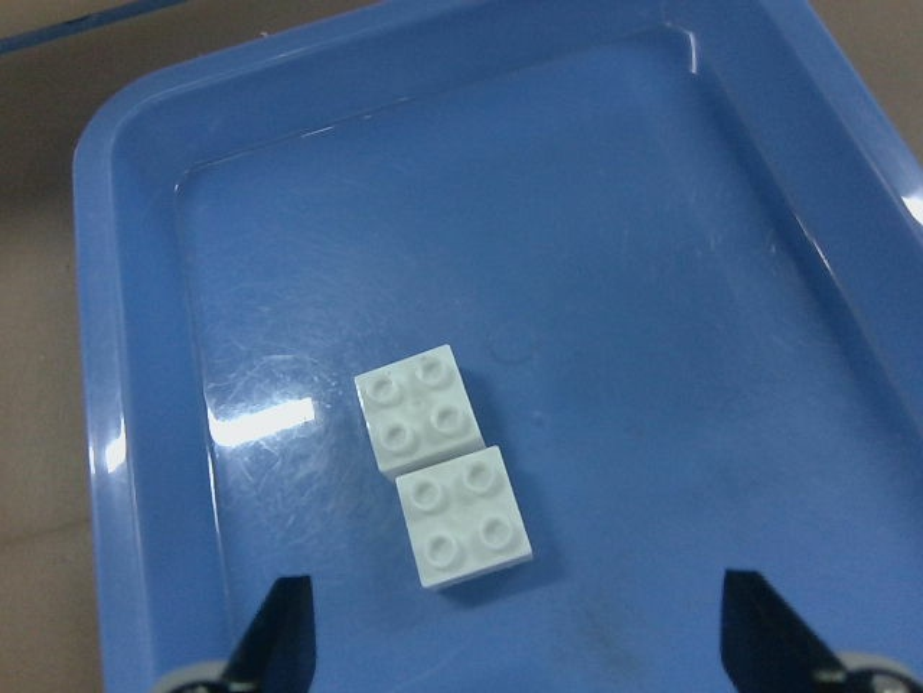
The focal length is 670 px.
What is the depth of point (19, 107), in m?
0.301
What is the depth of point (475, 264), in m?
0.241
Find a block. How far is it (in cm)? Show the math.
Position in the image: (463, 519)
Edge pixels: (443, 462), (479, 575)
Size in pixels = sqrt((479 - 443)^2 + (575 - 462)^2) = 119 px
Actual size: about 3.3 cm
Distance from the camera = focal length * actual size / size in pixels = 670 * 3.3 / 119 = 18.6 cm
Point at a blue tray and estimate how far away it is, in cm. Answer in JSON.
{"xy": [649, 205], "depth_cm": 24.1}
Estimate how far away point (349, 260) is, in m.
0.248
